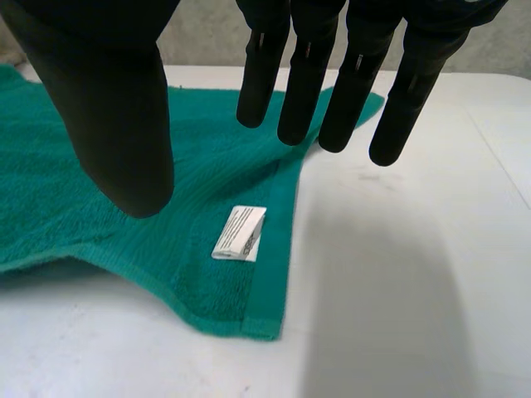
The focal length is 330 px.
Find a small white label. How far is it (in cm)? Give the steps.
Location: (239, 234)
Endpoints: (222, 230), (260, 237)
Size in the image = √((260 - 222)² + (237 - 230)²) = 39 px
Actual size ≈ 2.5 cm
Depth = focal length × actual size / size in the image = 330 × 2.5 / 39 = 21.2 cm
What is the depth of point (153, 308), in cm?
17.9
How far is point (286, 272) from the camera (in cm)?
19.6
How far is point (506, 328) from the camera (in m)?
0.17
